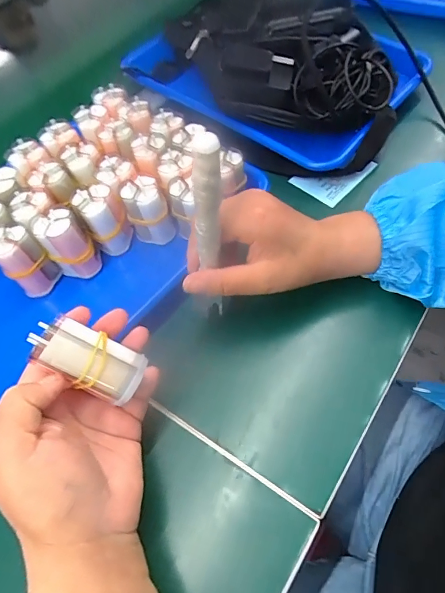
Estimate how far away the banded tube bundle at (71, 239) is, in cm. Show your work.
Edge pixels: (48, 211), (94, 276)
Actual size ≈ 7.1 cm
Apparent size = √((94 − 48)² + (276 − 211)²) = 80 px
Focal length ≈ 410 px
Depth = focal length × actual size / apparent size = 410 × 7.1 / 80 = 36.4 cm
